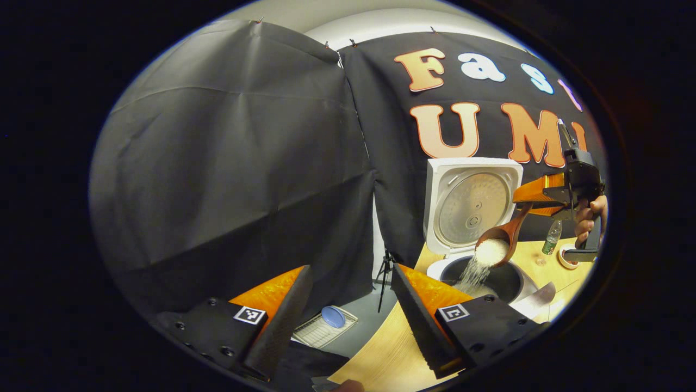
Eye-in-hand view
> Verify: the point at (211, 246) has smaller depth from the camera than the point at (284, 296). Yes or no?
No
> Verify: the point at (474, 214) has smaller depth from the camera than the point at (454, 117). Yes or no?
Yes
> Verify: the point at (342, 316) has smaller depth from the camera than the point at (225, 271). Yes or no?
No
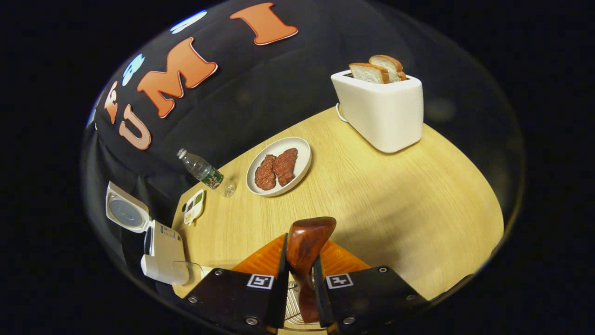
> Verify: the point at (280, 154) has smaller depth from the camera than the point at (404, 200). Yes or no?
No
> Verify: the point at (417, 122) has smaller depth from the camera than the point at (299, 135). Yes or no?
Yes
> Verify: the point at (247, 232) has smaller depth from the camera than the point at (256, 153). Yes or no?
Yes
